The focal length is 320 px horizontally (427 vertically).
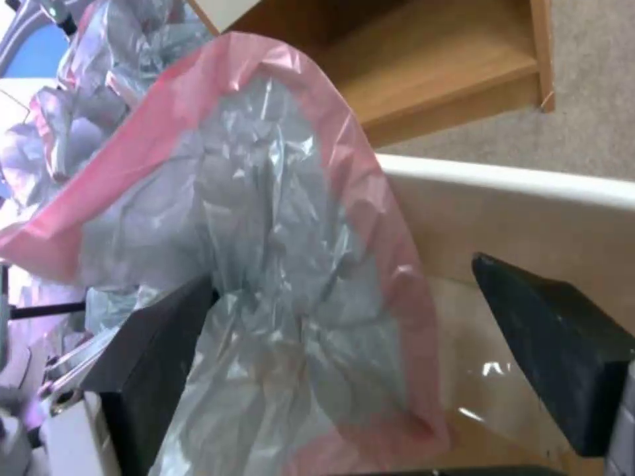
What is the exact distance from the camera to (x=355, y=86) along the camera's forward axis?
1.903 ft

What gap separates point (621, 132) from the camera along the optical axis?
37.6cm

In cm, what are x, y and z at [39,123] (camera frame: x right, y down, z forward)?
(-56.5, -17.2, 64.3)

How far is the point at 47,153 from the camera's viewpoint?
621 mm

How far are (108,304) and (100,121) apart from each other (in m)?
0.349

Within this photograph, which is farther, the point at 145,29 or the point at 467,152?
the point at 145,29

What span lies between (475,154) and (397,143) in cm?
13.5

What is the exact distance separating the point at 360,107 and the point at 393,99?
0.202ft

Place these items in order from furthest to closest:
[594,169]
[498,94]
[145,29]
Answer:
[145,29] > [498,94] > [594,169]

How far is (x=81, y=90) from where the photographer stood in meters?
0.758

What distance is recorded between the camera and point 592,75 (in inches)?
16.43

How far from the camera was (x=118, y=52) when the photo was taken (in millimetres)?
903

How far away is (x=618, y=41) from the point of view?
0.413 metres

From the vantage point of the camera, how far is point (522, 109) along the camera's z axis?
1.501 feet

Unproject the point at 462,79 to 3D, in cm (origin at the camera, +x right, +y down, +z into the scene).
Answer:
(20.5, -16.8, 45.3)

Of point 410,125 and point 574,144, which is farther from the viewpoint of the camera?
point 410,125

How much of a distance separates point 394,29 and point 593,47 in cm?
28.7

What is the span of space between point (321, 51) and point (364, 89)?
17.4 centimetres

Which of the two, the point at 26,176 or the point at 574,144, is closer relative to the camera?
the point at 574,144

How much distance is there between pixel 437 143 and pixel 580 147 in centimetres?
18.4

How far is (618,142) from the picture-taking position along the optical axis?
375 millimetres

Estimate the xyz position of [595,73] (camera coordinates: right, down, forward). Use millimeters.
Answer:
(363, -161, 417)

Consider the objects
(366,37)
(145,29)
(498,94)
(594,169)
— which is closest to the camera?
(594,169)
